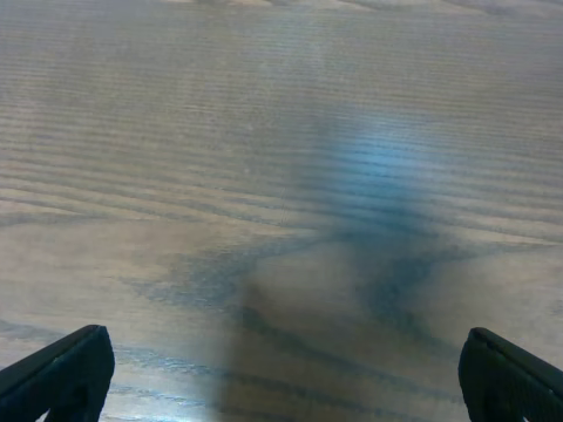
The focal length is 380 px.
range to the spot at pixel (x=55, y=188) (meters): 0.22
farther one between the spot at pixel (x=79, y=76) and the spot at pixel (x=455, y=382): spot at pixel (x=79, y=76)
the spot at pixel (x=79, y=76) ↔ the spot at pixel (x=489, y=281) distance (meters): 0.28
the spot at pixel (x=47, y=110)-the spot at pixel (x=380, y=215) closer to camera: spot at pixel (x=380, y=215)
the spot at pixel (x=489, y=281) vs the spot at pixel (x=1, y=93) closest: spot at pixel (x=489, y=281)
